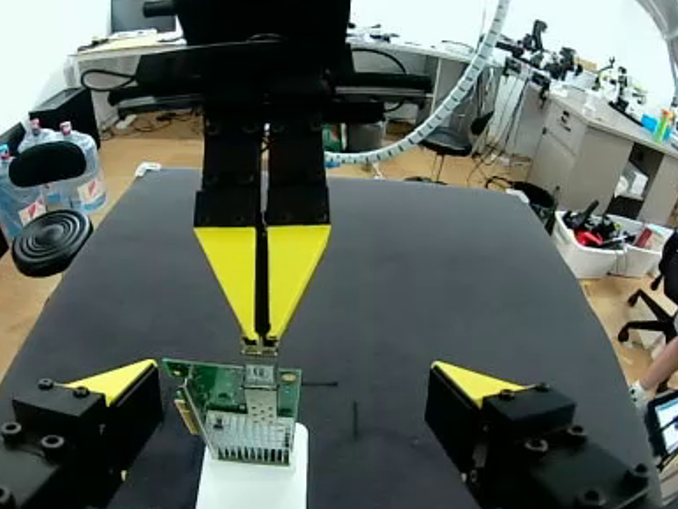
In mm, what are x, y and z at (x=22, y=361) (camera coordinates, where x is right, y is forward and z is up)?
(-316, 263, -119)

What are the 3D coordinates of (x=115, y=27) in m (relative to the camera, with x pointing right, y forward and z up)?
(-1.800, 2.220, 1.880)

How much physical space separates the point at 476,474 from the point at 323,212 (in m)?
0.092

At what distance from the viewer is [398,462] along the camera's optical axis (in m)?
0.270

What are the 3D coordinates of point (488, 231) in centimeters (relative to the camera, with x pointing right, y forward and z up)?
(22.8, 53.0, 3.2)

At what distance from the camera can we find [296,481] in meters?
0.245

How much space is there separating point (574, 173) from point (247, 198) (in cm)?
195.5

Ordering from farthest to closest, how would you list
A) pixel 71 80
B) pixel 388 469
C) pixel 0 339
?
1. pixel 71 80
2. pixel 0 339
3. pixel 388 469

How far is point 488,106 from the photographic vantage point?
7.336ft

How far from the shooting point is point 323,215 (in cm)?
12.1

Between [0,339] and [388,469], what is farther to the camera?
[0,339]

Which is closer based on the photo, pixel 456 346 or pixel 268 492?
pixel 268 492

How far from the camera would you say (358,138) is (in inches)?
87.97

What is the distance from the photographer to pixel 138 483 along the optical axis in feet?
0.717

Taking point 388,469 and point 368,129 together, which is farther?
point 368,129

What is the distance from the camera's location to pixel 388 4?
226.8 cm

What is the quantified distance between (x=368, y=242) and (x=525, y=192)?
166.4 centimetres

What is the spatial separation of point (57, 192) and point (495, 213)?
1.872 m

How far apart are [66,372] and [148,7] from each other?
0.324 m

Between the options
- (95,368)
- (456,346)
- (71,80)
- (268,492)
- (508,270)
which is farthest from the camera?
(71,80)

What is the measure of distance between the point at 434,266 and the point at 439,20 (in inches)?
104.97

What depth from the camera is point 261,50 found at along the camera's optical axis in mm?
128

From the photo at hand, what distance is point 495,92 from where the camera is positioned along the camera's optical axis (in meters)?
2.192
